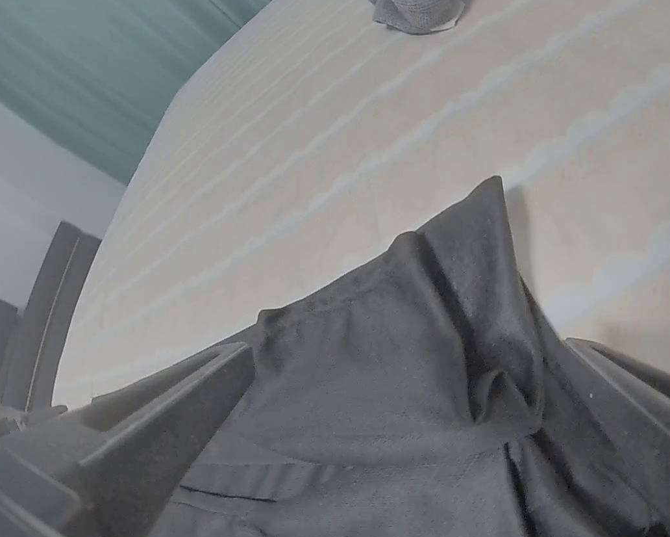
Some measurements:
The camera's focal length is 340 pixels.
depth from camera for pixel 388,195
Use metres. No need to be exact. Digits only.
0.22
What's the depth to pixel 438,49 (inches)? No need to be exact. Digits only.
9
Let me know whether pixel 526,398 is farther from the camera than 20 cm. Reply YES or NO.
NO
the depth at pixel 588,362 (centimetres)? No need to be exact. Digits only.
7
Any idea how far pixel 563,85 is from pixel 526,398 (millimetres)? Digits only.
175
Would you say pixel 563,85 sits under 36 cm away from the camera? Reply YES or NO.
YES
